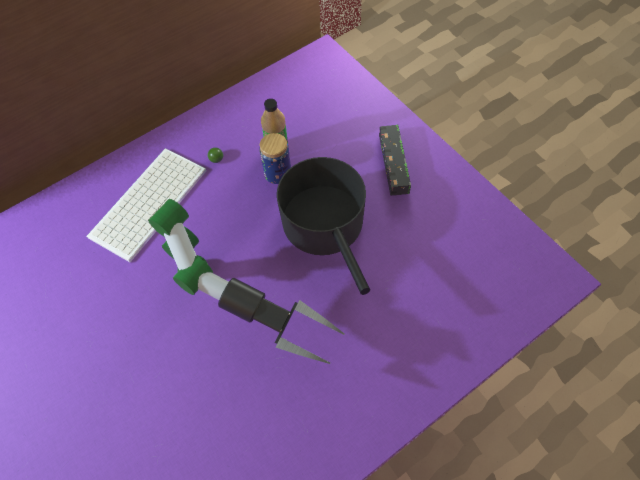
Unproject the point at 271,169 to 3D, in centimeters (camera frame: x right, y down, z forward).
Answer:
(-11.6, -16.9, 140.7)

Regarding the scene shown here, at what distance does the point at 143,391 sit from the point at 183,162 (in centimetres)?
57.6

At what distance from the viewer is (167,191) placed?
1444mm

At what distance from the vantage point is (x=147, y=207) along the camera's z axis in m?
1.423

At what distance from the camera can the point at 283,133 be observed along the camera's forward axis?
1.421 m

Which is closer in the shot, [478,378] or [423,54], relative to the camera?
[478,378]

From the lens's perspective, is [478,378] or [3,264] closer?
[478,378]

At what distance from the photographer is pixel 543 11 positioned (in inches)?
108.29

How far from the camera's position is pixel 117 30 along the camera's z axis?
4.409ft

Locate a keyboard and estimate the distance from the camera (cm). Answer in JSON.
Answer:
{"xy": [142, 203], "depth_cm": 142.9}

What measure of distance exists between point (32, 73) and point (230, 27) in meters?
0.508

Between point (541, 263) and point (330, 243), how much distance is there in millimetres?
483

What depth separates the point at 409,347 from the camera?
4.099 feet

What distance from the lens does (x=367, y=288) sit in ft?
3.818

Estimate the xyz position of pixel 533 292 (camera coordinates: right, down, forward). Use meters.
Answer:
(0.473, 0.116, 1.303)

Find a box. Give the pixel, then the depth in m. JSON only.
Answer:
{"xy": [394, 160], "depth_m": 1.443}

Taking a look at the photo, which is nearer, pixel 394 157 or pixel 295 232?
pixel 295 232

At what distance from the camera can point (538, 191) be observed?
226.4 cm

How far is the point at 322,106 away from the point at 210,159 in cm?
34.0
